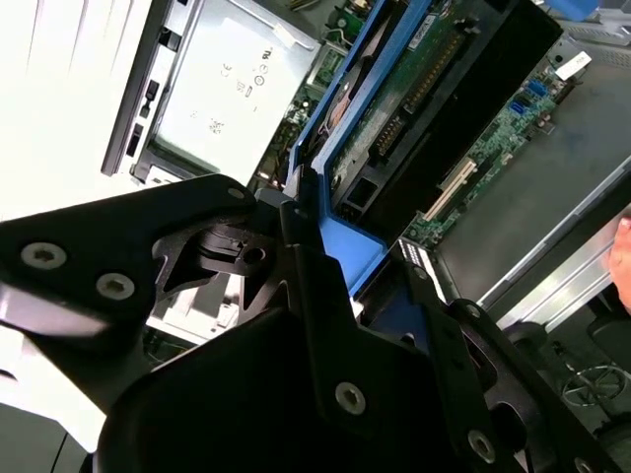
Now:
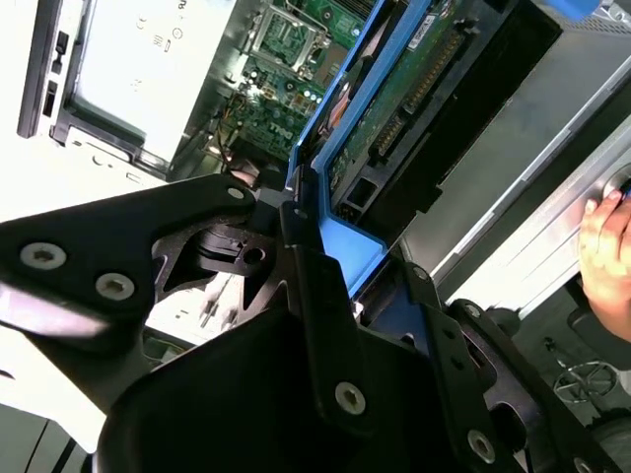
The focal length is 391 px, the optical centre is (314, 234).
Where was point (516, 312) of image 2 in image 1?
[543, 326]
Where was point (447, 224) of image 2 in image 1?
[492, 249]
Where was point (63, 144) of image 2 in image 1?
[143, 181]
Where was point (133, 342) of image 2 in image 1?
on the gripper
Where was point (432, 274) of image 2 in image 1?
[483, 299]
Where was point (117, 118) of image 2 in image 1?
[194, 156]
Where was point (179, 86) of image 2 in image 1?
[257, 127]
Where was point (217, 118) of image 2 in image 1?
hidden
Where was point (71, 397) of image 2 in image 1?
on the gripper
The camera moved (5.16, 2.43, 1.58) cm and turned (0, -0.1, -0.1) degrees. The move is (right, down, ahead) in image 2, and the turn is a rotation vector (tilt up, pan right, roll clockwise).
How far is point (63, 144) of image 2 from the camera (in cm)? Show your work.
In image 1: (143, 181)
Lens distortion: small
With the camera's turn undone = (143, 181) rotated by (0, 0.1, 0.1) degrees = (144, 181)
Shift in x = 144 - 63 = 81 px
Pixels from centre = 144 - 314 = -170 px
Depth = (focal length * move right - pixels from centre * move ahead) / shift = (391 * 5.16 - (-170) * 1.58) / 81 = (2017.56 - (-268.6)) / 81 = 2286.16 / 81 = 28.2 cm
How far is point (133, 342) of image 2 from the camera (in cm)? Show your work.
In image 1: it moves with the camera, so can't triangulate
Depth by eye ≈ 6.9 cm
